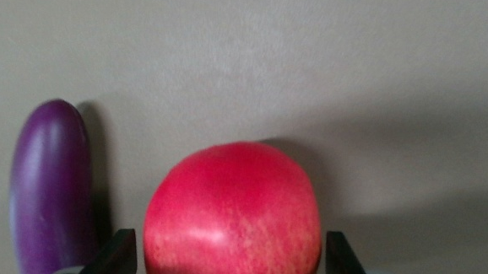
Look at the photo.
<question>Homework: in the wrist camera image, how far above or below the gripper axis is the red pomegranate at 233,228?
Options: down by 0.030 metres | up by 0.030 metres</question>
<answer>up by 0.030 metres</answer>
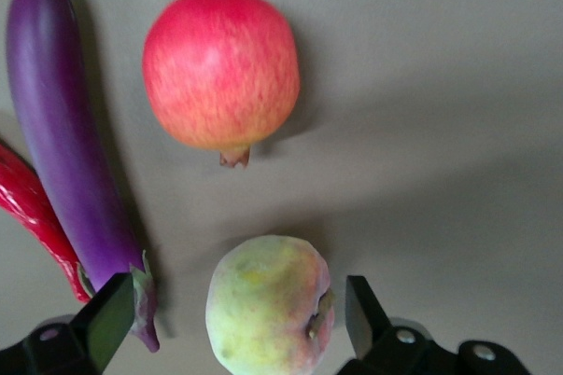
<question>Homework: in the wrist camera image, how far above or below the gripper axis is the peach at 269,305?</question>
<answer>down by 0.017 metres</answer>
